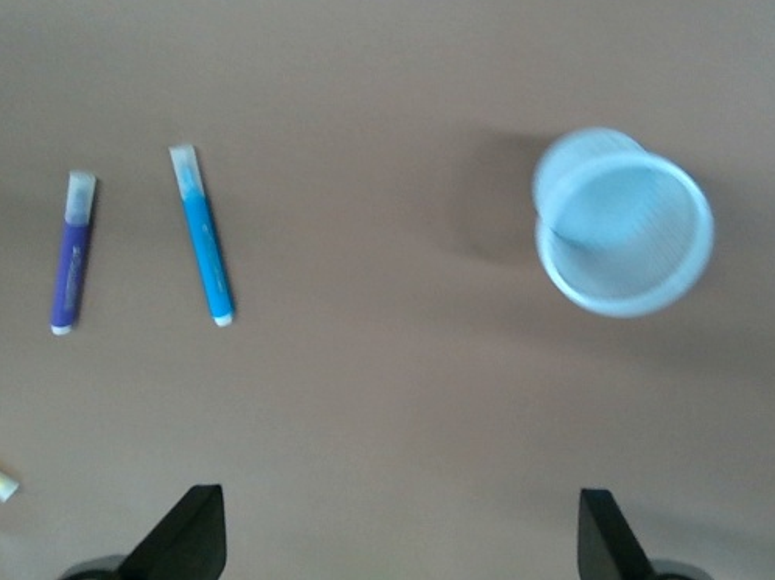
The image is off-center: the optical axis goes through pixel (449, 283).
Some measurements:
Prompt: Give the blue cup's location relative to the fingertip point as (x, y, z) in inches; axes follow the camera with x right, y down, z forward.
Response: (5.2, -3.9, 9.9)

